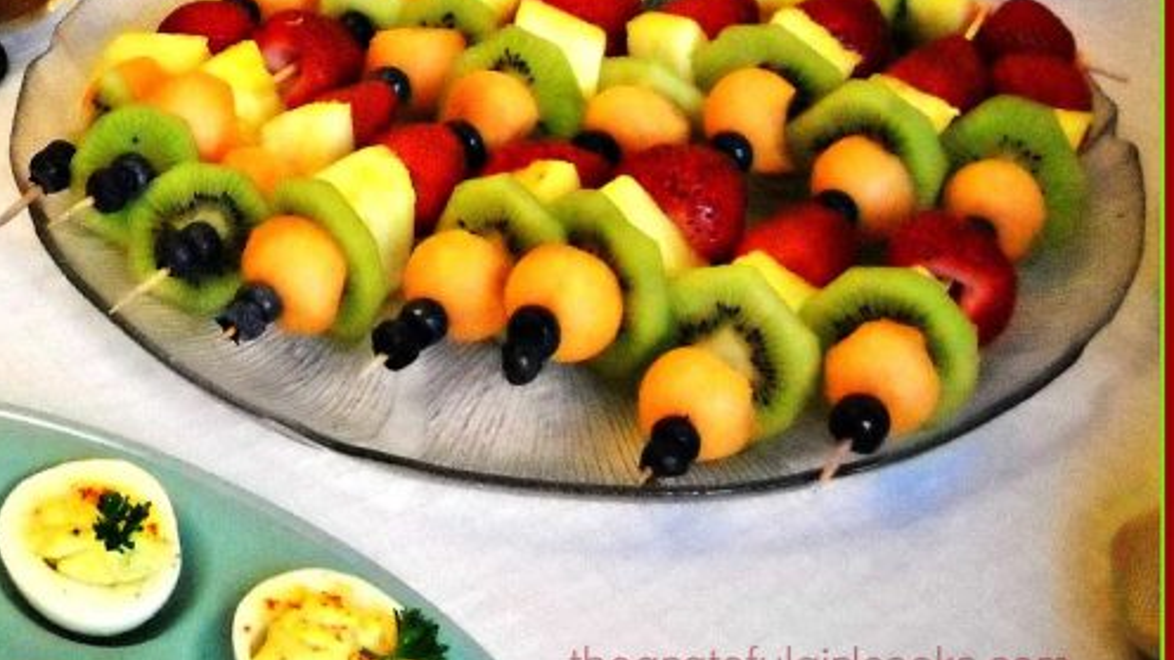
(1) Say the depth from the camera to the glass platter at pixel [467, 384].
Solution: The depth is 76.9 cm.
